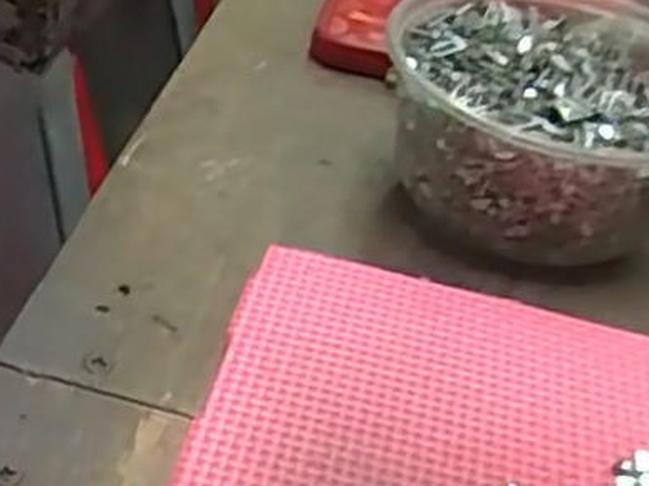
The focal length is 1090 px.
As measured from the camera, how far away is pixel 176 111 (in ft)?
1.339

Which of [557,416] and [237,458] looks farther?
[557,416]

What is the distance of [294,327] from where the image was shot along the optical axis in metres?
0.300

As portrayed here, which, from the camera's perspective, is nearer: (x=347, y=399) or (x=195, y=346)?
(x=347, y=399)

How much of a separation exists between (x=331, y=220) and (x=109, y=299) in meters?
0.094

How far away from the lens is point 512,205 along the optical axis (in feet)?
1.109

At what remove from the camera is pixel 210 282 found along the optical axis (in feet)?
1.099

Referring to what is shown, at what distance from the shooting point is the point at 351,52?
1.476 ft

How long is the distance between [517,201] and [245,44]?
163 mm

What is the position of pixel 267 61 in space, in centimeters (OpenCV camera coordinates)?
(-2.3, -7.4, 44.5)

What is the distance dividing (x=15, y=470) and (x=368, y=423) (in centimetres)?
8.9

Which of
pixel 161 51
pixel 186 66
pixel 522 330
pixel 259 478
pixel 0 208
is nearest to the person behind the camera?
pixel 259 478

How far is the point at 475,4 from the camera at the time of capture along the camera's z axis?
0.388m

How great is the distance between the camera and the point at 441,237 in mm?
363

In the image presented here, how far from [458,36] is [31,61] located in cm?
33.0

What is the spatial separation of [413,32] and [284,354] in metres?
0.134

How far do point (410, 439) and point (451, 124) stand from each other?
103mm

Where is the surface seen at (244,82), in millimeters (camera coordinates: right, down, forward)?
(-32, -64, 431)

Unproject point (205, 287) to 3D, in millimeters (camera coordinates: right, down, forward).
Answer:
(-37, 14, 333)

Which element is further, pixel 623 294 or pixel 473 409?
pixel 623 294

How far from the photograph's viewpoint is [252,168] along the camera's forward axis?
38.6 cm

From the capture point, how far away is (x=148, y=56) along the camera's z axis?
0.889m

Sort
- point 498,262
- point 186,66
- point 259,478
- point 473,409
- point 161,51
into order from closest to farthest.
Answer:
point 259,478 → point 473,409 → point 498,262 → point 186,66 → point 161,51
